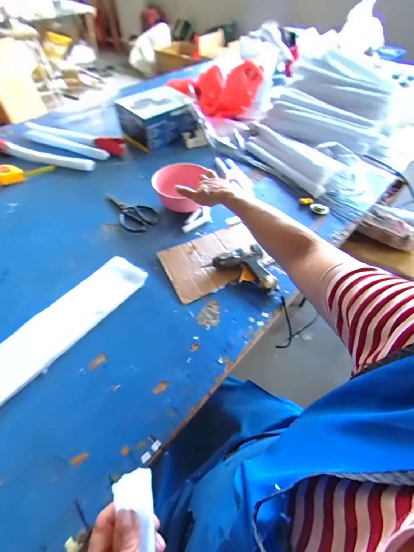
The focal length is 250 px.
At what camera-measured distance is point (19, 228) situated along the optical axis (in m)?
0.626

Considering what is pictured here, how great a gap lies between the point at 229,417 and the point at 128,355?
0.233m

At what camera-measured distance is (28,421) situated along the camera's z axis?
0.382m

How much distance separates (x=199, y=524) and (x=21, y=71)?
2.777 m

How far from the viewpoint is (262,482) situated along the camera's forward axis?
206mm

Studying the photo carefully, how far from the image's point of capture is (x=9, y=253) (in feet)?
1.889

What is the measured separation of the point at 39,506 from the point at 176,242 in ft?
1.617

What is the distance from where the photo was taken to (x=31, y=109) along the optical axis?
6.593 ft

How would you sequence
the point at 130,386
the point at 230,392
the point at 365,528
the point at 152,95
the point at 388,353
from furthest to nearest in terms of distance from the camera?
the point at 152,95 > the point at 230,392 > the point at 130,386 > the point at 388,353 > the point at 365,528

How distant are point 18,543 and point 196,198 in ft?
1.918

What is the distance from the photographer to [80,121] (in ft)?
3.468

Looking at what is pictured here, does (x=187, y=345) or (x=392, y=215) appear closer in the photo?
(x=187, y=345)

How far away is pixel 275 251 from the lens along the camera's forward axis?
40.5cm

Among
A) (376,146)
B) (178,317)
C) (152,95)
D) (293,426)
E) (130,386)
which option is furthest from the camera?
(152,95)

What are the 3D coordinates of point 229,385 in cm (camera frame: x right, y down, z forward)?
(5.1, 24.7, 56.8)

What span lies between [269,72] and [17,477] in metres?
1.372

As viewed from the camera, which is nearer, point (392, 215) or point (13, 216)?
point (13, 216)

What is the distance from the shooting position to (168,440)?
14.47 inches

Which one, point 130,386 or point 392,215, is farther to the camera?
point 392,215

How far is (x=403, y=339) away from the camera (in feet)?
0.703

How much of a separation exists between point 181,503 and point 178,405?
0.154m

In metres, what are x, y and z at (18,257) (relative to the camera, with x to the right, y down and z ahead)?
(-0.429, -0.043, 0.573)

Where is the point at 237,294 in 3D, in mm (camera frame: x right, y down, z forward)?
(63, 38, 512)
